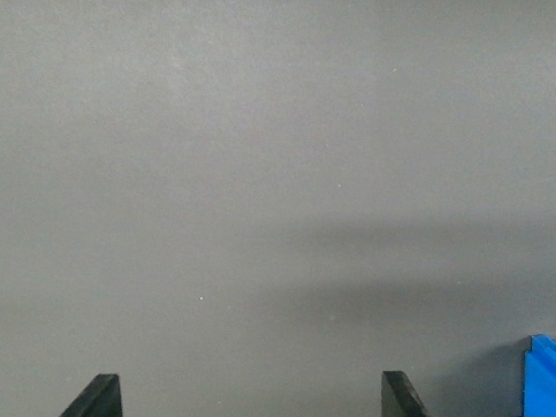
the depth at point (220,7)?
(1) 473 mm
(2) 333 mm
(1)
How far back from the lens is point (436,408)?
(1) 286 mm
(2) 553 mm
(2)
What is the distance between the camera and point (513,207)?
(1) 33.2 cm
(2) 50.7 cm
(2)
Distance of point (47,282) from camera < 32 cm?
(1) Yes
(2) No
(2)
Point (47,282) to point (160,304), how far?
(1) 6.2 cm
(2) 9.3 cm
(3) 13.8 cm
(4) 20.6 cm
(3)
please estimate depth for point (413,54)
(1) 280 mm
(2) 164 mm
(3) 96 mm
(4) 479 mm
(4)
